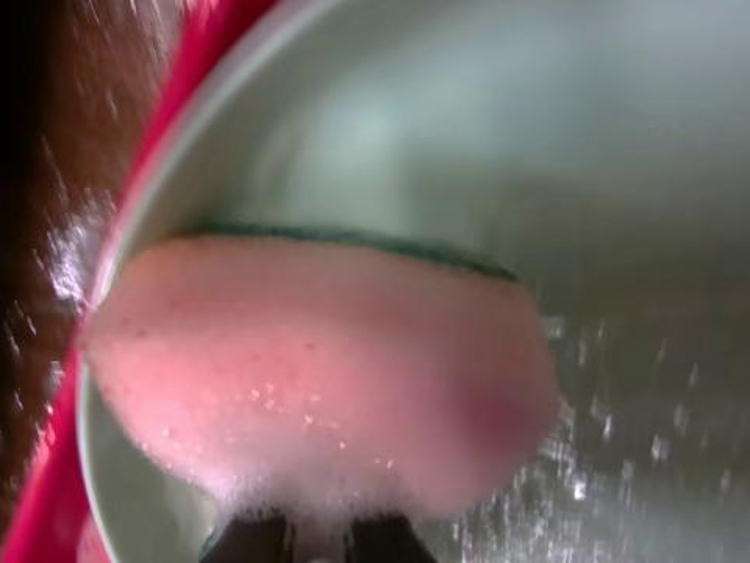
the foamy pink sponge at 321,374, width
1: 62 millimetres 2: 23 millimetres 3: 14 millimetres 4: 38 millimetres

4

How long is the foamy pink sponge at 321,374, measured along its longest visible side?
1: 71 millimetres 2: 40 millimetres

1

